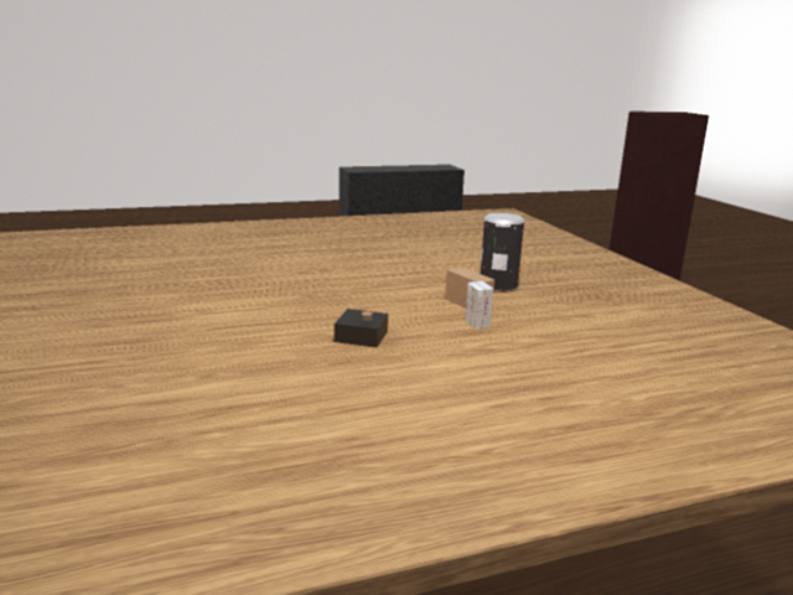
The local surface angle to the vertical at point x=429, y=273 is 90°.
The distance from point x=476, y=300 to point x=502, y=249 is 173 mm.
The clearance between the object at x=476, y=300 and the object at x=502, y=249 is 132 mm.
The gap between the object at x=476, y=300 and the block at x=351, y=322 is 125 mm.
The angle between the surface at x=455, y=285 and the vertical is 0°.
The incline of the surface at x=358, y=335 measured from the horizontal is 90°.
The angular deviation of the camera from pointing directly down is 70°.
